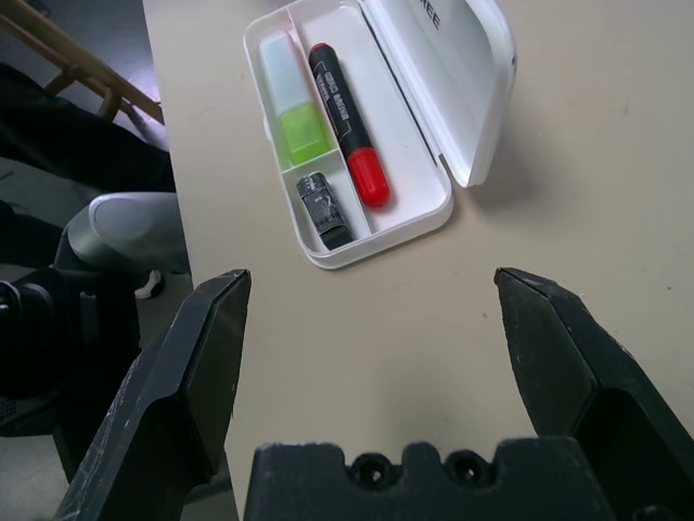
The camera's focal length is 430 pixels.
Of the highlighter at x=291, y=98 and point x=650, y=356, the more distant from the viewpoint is the highlighter at x=291, y=98.
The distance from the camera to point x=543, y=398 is 9.2 centimeters.
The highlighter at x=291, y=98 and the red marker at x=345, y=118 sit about 4.5 centimeters from each other.
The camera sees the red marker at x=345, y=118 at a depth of 25.1 centimeters.
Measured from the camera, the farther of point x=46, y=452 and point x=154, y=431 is point x=46, y=452.
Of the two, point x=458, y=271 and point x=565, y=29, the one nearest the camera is point x=458, y=271.
